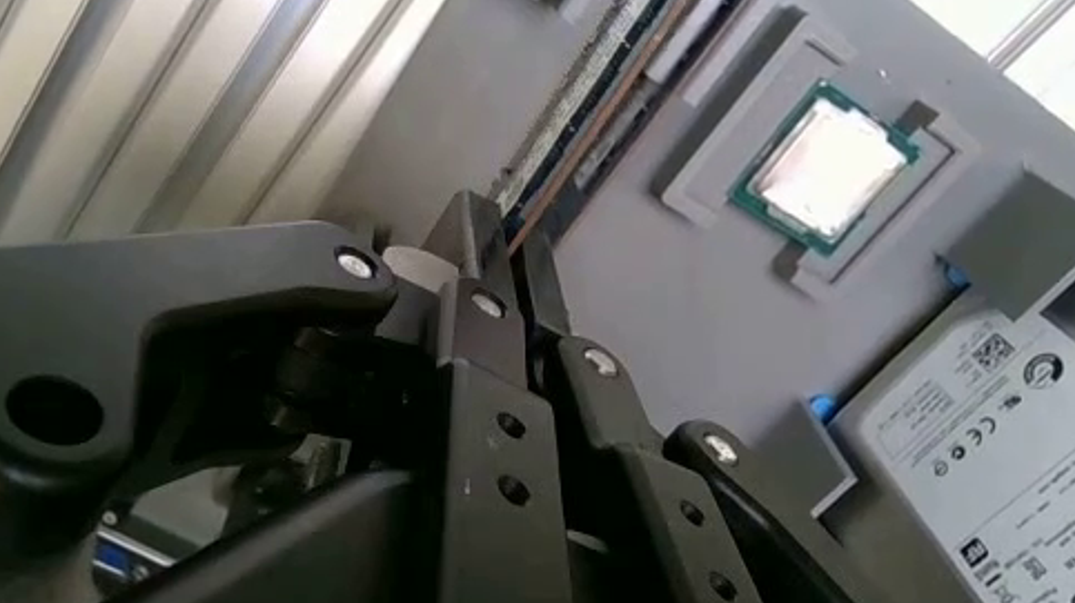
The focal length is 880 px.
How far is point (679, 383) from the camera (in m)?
0.275
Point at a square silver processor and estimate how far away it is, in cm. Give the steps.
Pixel: (837, 159)
Endpoints: (783, 217), (874, 119)
Size in the image = √((874 - 783)² + (217 - 119)²) = 134 px
Real size ≈ 3.3 cm
Depth = focal length · real size / size in the image = 880 · 3.3 / 134 = 21.7 cm
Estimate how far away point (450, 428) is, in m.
0.087
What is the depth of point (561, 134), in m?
0.147
